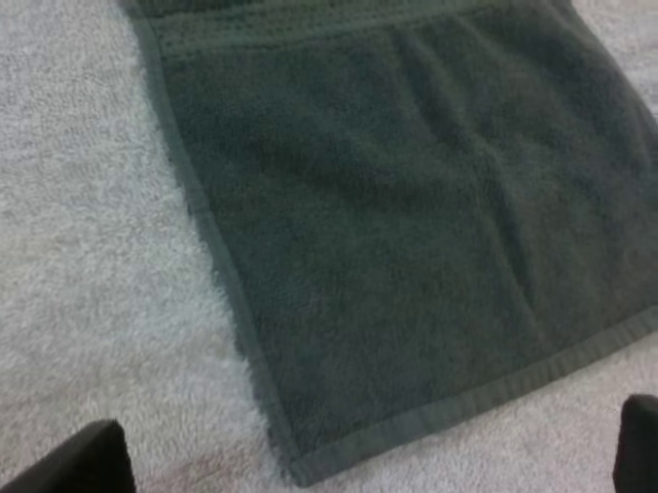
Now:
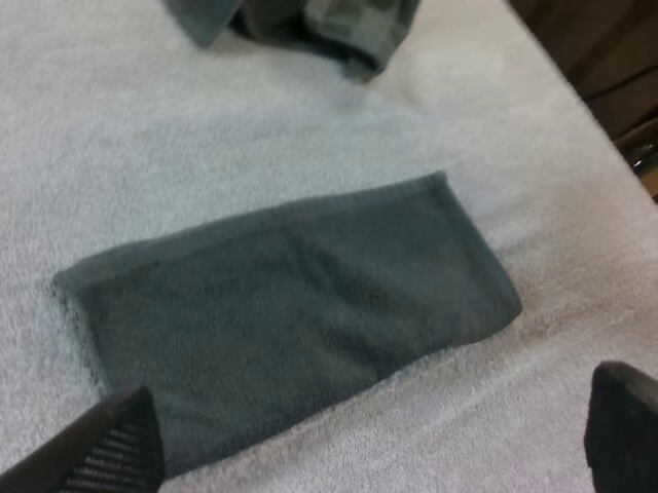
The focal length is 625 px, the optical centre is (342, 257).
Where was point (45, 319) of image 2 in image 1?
[139, 118]
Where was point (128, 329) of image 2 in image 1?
[230, 138]
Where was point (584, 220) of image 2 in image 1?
out of view
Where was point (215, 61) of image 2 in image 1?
out of view
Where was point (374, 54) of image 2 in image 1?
out of view
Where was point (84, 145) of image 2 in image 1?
out of view
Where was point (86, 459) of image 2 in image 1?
on the gripper
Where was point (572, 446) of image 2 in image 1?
out of view
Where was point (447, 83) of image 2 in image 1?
out of view
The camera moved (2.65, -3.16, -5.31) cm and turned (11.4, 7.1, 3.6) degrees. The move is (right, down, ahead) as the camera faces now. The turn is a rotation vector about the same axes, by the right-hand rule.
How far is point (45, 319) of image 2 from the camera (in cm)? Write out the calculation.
Same point in image 1: (139, 118)
Lens distortion: small
Without the rotation = (139, 118) rotated by (-11.4, -7.1, -3.6) degrees = (50, 257)
Disparity in y = 257 − 319 = -62 px
Pixels from centre = 257 − 257 = 0 px
Depth = (focal length × move down − pixels from centre × move ahead) ÷ disparity = (625 × (-3.16) − 0 × (-5.31)) ÷ (-62) = (-1975 − 0) ÷ (-62) = -1975 ÷ (-62) = 31.9 cm
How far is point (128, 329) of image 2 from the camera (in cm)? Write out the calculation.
Same point in image 1: (230, 138)
Lens distortion: small
Without the rotation = (230, 138) rotated by (-11.4, -7.1, -3.6) degrees = (147, 272)
Disparity in y = 272 − 329 = -57 px
Pixels from centre = 272 − 257 = 15 px
Depth = (focal length × move down − pixels from centre × move ahead) ÷ disparity = (625 × (-3.16) − 15 × (-5.31)) ÷ (-57) = (-1975 − (-79.65)) ÷ (-57) = -1895.35 ÷ (-57) = 33.3 cm
